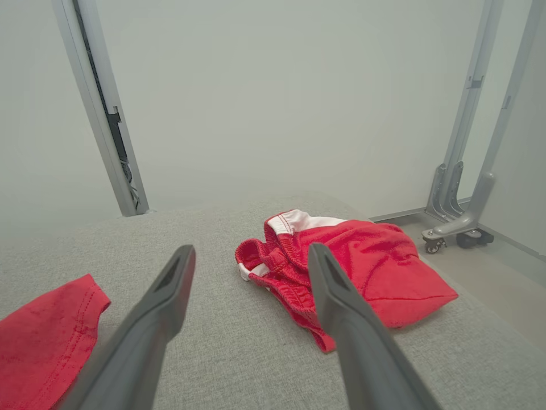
true distance point x=149, y=93 to point x=248, y=224 = 43.5 centimeters
more remote of point x=16, y=193 and point x=485, y=24 = point x=485, y=24
estimated depth of point x=149, y=93 = 61.9 centimeters
d(point x=258, y=65, point x=355, y=54) = 25.1 centimeters
front-most of point x=222, y=41, point x=248, y=224 = point x=248, y=224
point x=355, y=54 depth (from camera) = 73.7 centimeters
point x=258, y=65 z distance from camera = 67.4 centimeters
